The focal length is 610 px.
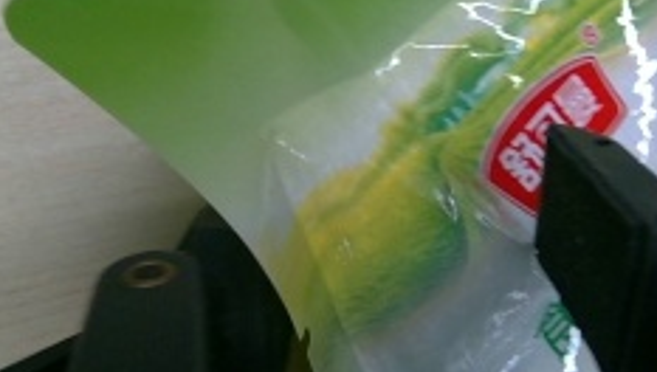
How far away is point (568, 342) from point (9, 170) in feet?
0.325

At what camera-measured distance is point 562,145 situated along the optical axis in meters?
0.087

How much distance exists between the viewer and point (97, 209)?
11.6 centimetres

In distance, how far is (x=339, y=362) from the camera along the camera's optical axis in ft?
0.285

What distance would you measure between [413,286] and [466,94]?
4.3 centimetres

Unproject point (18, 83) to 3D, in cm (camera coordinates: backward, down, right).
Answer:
(-11.8, -1.9, -5.7)

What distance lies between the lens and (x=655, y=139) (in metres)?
0.109

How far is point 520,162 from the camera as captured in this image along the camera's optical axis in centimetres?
9.6

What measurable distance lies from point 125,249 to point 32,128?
0.028 meters

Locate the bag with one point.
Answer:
(421, 77)

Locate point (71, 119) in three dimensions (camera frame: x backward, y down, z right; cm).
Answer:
(-11.9, -1.2, -4.8)

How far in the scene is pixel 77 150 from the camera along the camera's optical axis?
0.117 meters

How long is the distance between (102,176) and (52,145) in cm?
1.1

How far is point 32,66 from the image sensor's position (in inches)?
4.70

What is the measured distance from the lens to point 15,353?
0.350ft

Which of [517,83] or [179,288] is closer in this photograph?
[179,288]
